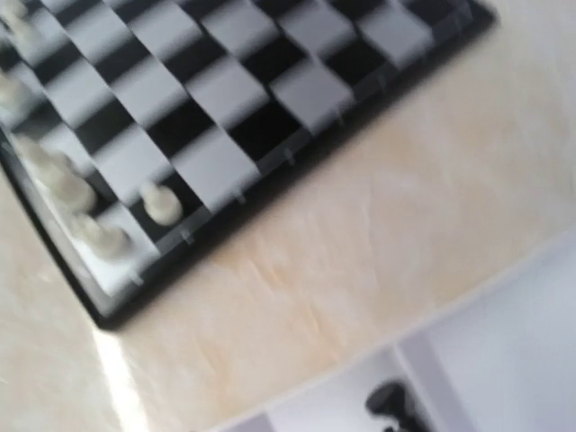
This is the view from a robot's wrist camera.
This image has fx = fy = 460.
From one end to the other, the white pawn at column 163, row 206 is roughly 2 cm.
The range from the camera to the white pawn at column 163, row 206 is 21 cm.
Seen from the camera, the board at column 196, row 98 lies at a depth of 24 cm.
